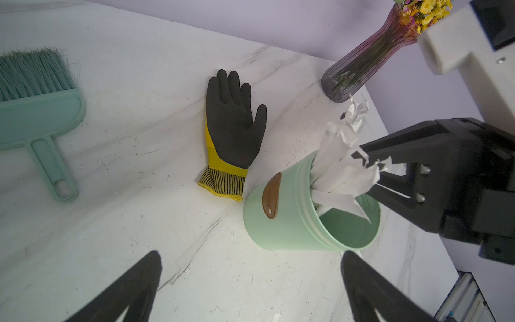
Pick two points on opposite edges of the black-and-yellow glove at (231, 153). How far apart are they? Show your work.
Real size: about 22.6 cm
Edge pixels: (227, 197), (239, 78)
Size in the image = sqrt((239 - 227)^2 + (197 - 78)^2) = 120 px
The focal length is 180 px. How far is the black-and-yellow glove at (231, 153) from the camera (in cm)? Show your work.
Distance = focal length * real size / size in the image = 180 * 22.6 / 120 = 33.9 cm
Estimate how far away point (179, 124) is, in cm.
30.2
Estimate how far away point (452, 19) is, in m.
0.117
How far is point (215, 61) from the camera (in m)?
0.387
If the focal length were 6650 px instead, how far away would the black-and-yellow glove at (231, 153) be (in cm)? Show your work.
Distance = focal length * real size / size in the image = 6650 * 22.6 / 120 = 1252.4 cm
